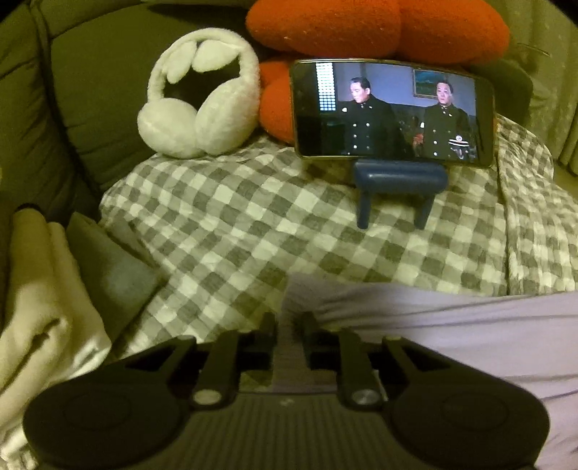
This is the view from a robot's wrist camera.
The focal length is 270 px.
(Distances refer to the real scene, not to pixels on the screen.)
Euclidean the spot at (387,54)–the spot at (142,312) = 34.3 cm
est. distance the spot at (384,241) to the spot at (215,183) = 16.1 cm
the spot at (395,47) camera distance = 20.0 cm
viewer distance to the spot at (111,272) = 17.5 cm
point-to-point distance the spot at (410,110)–the spot at (395,47) = 11.9 cm
camera depth of the spot at (142,312) = 19.4 cm
